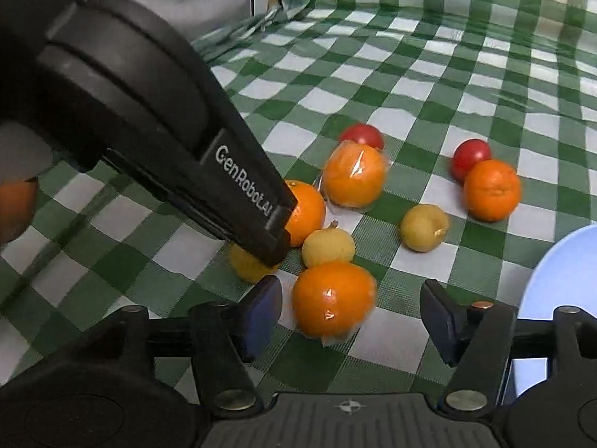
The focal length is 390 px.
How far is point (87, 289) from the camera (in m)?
0.179
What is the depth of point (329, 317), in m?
0.163
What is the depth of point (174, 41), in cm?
6.1
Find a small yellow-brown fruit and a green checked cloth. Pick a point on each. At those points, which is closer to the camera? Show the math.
Small yellow-brown fruit: at (423, 229), depth ≈ 21.3 cm
Green checked cloth: at (566, 3), depth ≈ 40.4 cm
Depths: 21.3 < 40.4
Answer: small yellow-brown fruit
